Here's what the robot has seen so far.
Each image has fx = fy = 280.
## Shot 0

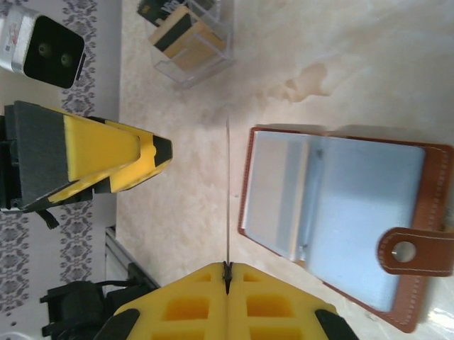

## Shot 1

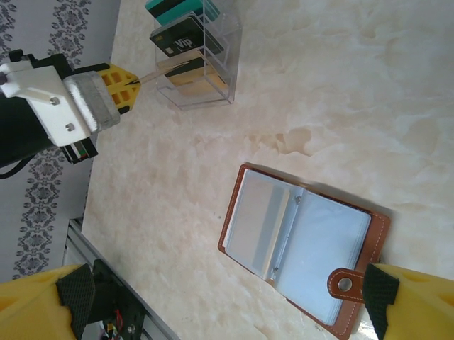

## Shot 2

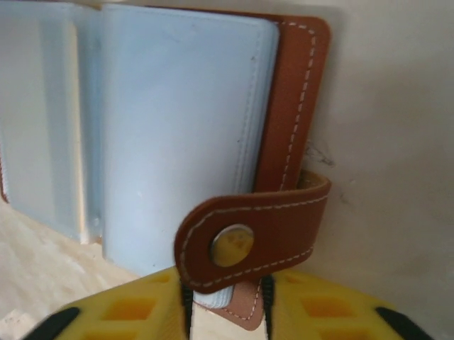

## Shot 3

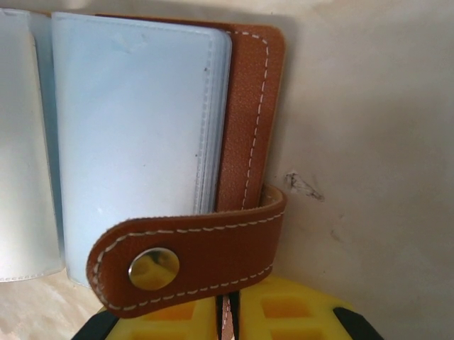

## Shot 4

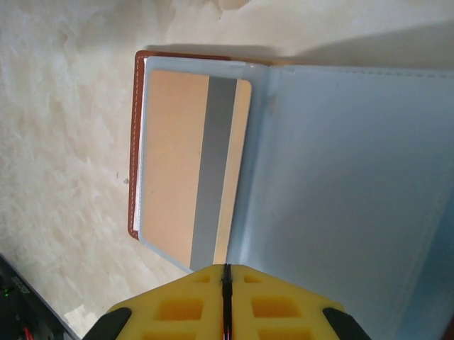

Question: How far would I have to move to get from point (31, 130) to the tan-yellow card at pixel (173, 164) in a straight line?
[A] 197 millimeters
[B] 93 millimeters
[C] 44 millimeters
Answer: [A]

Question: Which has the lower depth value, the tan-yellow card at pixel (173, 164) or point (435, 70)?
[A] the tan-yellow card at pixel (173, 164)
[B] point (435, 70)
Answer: [B]

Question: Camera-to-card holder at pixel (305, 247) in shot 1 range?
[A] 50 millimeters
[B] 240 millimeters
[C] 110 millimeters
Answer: [B]

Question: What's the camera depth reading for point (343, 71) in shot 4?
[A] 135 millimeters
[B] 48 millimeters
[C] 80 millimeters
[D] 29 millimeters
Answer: [C]

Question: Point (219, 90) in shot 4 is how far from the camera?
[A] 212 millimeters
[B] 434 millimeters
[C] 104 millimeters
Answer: [C]

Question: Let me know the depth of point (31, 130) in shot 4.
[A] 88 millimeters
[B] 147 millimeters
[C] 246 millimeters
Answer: [C]

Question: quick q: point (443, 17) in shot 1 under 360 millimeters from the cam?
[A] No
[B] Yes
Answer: [B]

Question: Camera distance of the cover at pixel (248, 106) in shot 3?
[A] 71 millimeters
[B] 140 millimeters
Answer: [A]

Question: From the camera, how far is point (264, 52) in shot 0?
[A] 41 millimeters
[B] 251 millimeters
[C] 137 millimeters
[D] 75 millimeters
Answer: [B]

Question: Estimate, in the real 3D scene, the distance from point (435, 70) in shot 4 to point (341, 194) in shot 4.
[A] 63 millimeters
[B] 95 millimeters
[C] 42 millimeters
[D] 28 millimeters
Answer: [C]

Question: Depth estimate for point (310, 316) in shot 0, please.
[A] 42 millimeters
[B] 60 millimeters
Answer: [B]

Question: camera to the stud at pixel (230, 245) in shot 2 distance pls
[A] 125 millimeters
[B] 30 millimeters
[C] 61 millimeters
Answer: [C]

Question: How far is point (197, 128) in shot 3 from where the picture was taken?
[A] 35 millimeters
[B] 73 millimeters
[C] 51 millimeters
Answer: [B]

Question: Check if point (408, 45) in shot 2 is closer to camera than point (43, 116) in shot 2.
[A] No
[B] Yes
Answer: [B]

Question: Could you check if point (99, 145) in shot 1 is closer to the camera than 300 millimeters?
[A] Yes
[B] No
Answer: [B]

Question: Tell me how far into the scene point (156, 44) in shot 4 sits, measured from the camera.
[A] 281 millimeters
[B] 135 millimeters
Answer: [B]

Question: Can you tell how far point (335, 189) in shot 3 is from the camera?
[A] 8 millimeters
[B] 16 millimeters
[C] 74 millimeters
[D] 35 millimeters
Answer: [C]

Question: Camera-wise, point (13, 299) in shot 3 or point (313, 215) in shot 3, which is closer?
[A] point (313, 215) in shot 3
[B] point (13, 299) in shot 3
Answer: [A]

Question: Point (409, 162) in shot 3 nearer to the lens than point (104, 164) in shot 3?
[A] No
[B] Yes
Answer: [B]

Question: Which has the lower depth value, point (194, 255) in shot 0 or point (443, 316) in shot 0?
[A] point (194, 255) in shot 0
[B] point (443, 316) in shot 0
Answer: [B]

